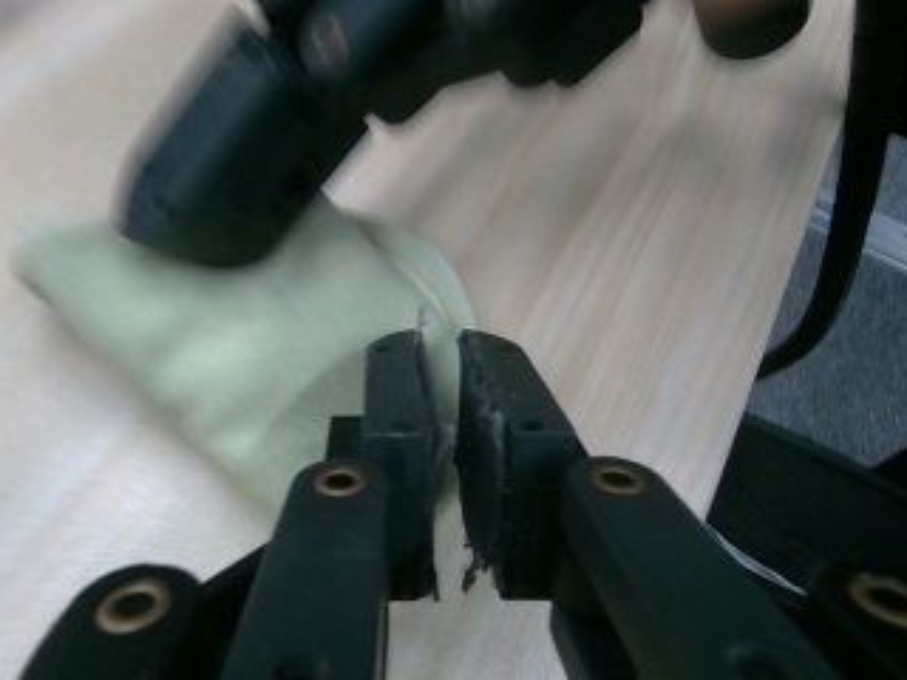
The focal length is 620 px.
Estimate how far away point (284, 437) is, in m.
0.095
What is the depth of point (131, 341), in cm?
10.4
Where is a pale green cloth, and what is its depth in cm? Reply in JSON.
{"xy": [239, 341], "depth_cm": 9.7}
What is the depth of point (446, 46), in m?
0.083
